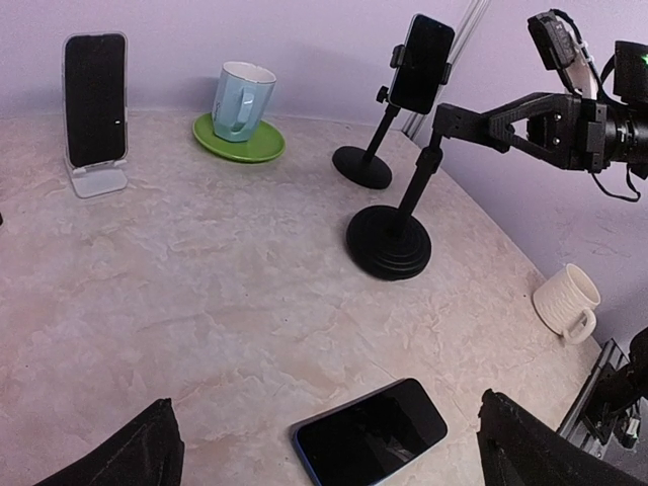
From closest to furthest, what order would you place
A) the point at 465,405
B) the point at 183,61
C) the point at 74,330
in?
the point at 74,330, the point at 465,405, the point at 183,61

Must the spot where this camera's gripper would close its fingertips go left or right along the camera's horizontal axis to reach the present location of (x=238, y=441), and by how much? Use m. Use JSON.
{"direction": "left", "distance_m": 0.067}

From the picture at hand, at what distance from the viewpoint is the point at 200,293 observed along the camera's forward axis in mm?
323

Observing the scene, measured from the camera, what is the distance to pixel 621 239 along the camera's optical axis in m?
0.55

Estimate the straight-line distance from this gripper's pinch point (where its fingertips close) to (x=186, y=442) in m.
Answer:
0.19

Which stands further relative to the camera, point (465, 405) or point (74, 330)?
point (465, 405)

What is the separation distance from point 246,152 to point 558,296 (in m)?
0.54

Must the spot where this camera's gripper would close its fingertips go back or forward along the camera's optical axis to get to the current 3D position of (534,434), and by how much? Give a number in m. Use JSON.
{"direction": "back", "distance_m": 0.029}

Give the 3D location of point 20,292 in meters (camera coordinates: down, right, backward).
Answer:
(0.043, -0.272, -0.236)

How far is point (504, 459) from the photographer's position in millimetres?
77

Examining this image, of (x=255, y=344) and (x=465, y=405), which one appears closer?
(x=255, y=344)

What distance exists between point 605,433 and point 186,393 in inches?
21.69

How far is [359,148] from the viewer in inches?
27.58

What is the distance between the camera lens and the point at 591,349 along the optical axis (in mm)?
511

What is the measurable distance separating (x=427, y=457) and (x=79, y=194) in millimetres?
452

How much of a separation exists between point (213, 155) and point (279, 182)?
0.11 meters

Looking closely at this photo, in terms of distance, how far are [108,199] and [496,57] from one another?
2.768 feet

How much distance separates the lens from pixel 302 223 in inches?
17.98

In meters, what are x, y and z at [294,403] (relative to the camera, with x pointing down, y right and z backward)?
(0.134, -0.026, -0.279)

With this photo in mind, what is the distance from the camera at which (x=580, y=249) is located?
623 millimetres

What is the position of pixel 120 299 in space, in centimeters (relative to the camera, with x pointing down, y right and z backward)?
(5.0, -18.2, -28.2)

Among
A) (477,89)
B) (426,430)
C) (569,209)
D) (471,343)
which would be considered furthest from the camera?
(477,89)

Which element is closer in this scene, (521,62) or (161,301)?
(161,301)

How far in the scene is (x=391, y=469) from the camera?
255 millimetres

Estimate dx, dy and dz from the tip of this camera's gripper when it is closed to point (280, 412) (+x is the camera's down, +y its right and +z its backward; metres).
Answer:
(0.087, -0.037, -0.174)

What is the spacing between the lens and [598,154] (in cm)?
23.4

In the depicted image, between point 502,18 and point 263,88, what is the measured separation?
637mm
